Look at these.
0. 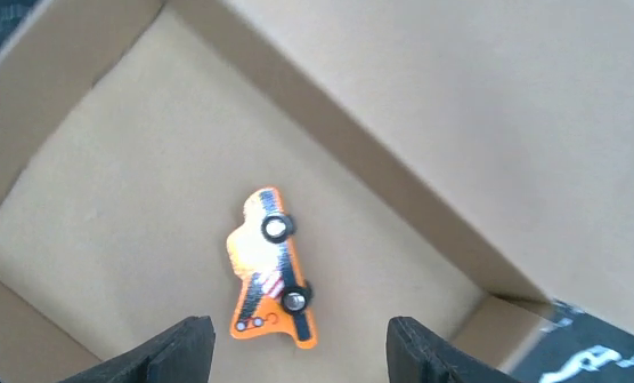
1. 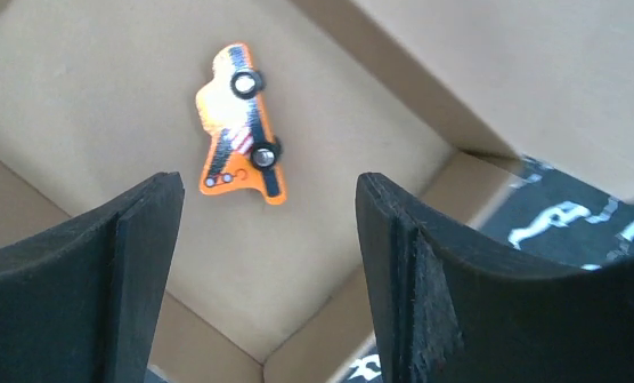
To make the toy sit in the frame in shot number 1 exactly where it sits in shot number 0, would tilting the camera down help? No.
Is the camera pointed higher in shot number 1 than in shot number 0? No.
